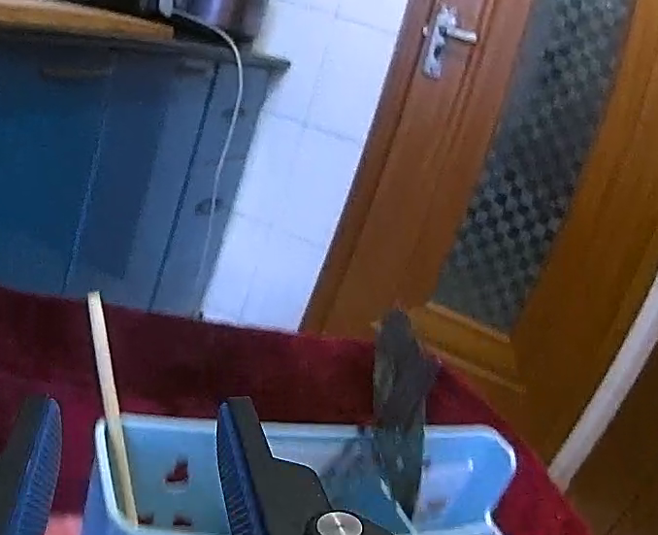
Operator: distance from camera to point [643, 221], in m?
Robot: 1.43
Operator: Identify whichever of point [432, 70] and point [116, 353] lies farther from the camera.
Robot: point [432, 70]
Operator: Depth-wise, how much farther is point [466, 189] than point [206, 366], in m?
Robot: 1.05
